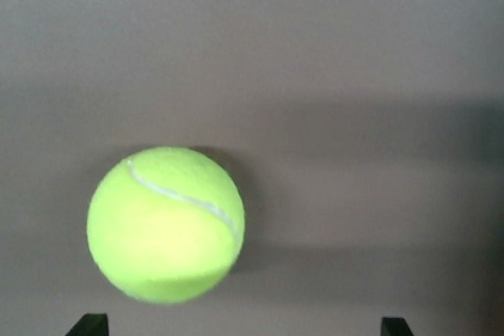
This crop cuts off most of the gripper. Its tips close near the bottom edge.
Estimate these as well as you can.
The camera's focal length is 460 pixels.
Q: Quick sanity check: is the ball closer than 7.1 cm to the end effector tips?
A: yes
